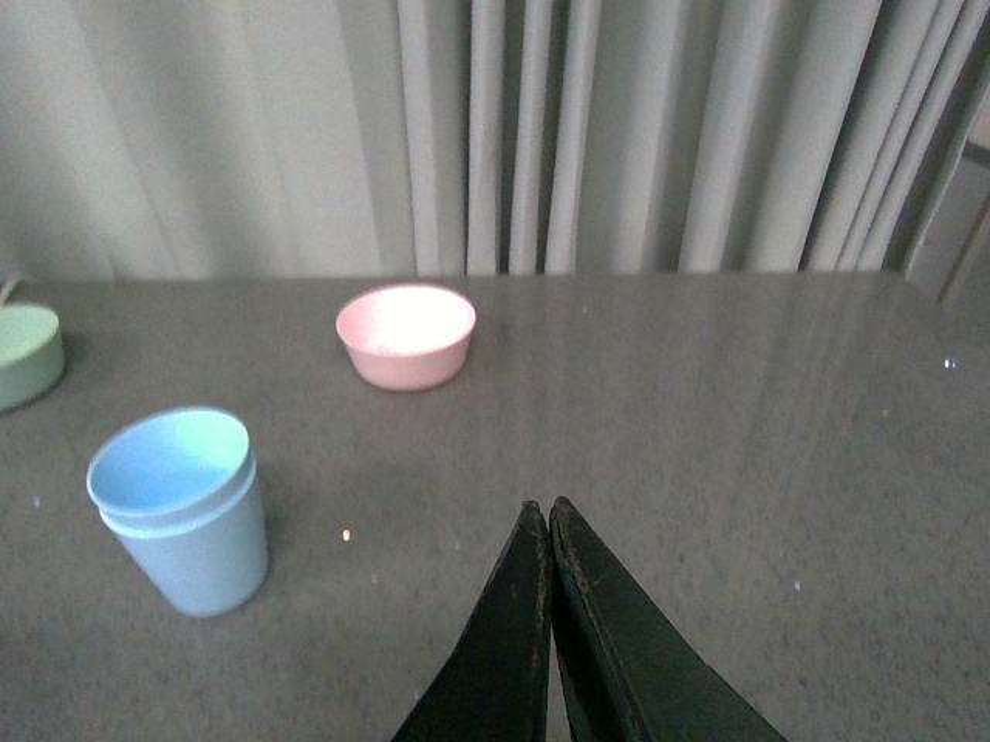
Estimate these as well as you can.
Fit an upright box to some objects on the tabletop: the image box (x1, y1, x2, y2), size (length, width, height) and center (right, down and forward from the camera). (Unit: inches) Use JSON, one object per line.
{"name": "light blue cup", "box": [87, 408, 268, 617], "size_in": [3.0, 2.9, 3.6], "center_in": [-6.6, 3.3, 13.4]}

